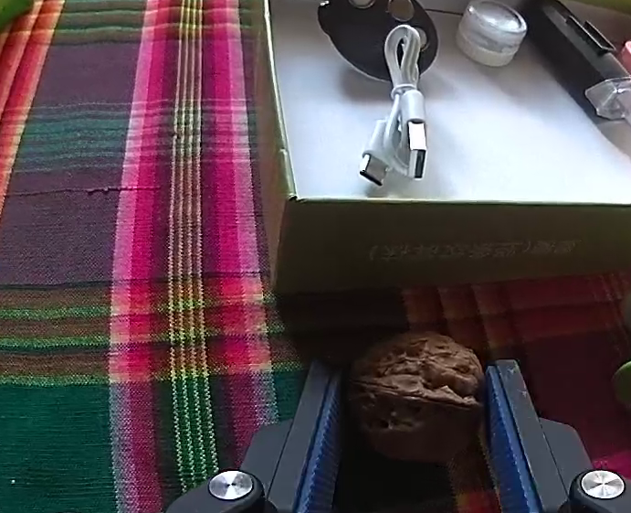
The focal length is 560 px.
(1) How far from the camera would you say point x=4, y=318 is (m)?
Solution: 0.128 meters
(2) How far off is point x=447, y=368 from whoever took this picture (m)?
Solution: 0.111 meters
(3) Relative to the camera, is point x=551, y=331 farther off than point x=173, y=390? Return a boolean.
Solution: True
(4) Would point x=543, y=496 be more than 0.043 meters from the camera in this shot? Return a boolean.
Solution: True
